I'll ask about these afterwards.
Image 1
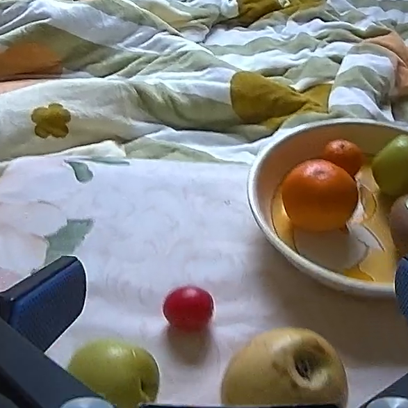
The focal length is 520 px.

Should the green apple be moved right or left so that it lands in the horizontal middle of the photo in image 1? left
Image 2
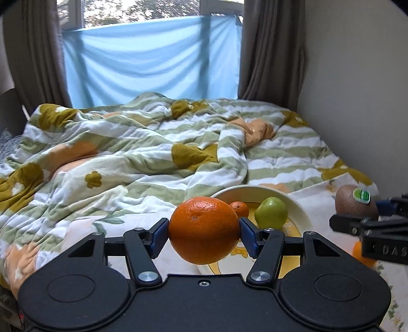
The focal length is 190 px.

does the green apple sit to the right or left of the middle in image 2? right
